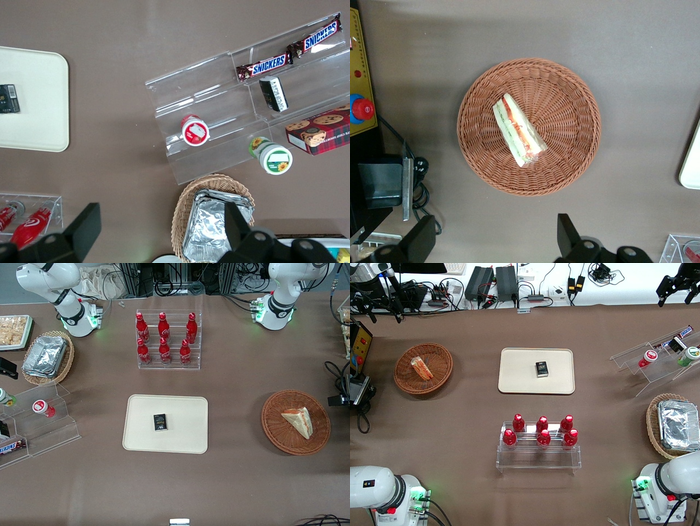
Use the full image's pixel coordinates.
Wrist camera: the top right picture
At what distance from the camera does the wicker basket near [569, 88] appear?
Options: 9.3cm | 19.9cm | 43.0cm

43.0cm

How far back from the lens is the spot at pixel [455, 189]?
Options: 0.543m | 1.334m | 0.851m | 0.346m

0.543m

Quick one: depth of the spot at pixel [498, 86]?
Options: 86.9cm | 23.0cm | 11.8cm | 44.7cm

44.7cm

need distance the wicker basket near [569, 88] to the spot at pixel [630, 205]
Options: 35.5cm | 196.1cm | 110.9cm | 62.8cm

35.5cm

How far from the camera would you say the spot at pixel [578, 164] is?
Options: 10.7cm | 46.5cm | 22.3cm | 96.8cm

46.5cm

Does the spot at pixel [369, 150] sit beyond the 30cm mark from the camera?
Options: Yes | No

Yes

